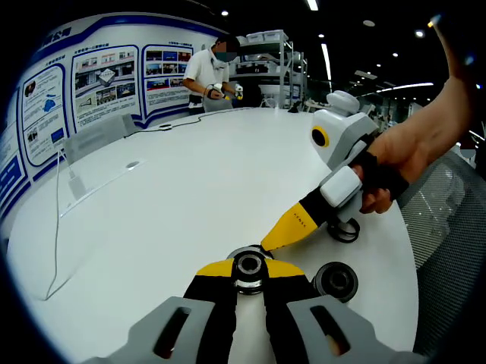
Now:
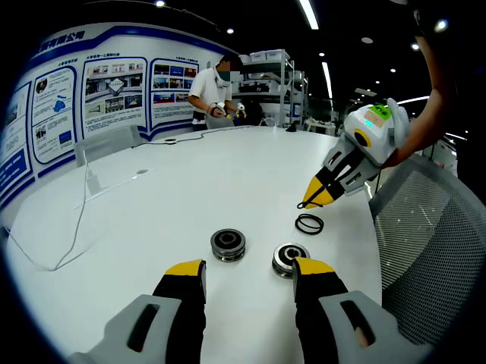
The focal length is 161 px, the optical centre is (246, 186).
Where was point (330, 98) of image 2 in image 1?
[329, 79]
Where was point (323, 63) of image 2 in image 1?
[323, 44]
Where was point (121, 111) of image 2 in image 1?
[113, 101]
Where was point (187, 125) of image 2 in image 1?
[183, 110]
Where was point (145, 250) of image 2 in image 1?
[136, 277]
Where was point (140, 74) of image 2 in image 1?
[132, 62]
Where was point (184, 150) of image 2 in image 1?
[179, 136]
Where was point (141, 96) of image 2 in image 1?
[134, 84]
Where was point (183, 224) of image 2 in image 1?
[182, 236]
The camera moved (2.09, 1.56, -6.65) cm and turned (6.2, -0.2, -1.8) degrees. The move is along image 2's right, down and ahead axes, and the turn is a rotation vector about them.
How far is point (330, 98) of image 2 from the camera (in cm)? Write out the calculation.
In image 1: (329, 79)
Lens distortion: too large to triangulate
Estimated depth ≈ 484.8 cm
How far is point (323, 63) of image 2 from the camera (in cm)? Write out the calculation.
In image 1: (323, 44)
Lens distortion: too large to triangulate
Estimated depth ≈ 304.2 cm
